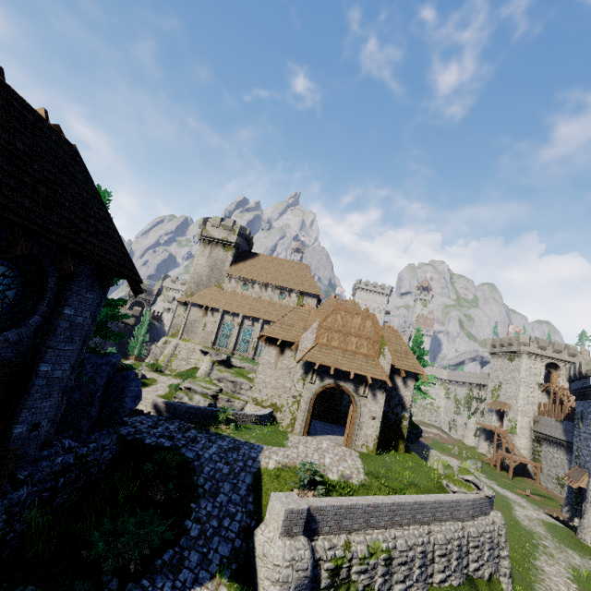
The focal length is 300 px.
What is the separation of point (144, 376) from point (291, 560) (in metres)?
27.5

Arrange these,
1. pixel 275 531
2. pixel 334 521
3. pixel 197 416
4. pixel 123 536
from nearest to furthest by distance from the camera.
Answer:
pixel 123 536 → pixel 275 531 → pixel 334 521 → pixel 197 416

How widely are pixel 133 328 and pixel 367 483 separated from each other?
5918 centimetres

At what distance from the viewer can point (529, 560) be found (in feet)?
69.2

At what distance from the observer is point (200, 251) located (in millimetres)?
48281

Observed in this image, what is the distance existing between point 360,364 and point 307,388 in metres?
3.97

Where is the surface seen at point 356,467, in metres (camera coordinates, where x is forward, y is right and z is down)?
(15.73, 3.27, 9.17)

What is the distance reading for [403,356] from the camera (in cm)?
2327

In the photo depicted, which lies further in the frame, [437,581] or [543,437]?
[543,437]

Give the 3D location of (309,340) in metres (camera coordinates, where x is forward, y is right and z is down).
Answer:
(20.70, 1.00, 3.14)

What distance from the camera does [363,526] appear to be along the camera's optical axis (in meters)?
11.6

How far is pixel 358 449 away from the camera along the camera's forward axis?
752 inches

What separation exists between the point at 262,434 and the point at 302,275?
32945 millimetres

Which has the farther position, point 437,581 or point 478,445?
point 478,445

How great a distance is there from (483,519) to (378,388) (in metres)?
8.47

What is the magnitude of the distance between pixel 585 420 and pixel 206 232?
54.7m

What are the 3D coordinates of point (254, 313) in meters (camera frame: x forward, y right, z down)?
(42.50, -5.91, 2.59)

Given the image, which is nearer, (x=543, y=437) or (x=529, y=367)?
(x=543, y=437)

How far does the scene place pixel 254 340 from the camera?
41.4 m

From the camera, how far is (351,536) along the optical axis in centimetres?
1116

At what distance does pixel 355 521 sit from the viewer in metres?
11.4

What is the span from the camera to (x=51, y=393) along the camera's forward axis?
25.7ft

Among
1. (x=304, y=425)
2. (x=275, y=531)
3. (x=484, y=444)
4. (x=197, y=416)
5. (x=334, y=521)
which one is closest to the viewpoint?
(x=275, y=531)
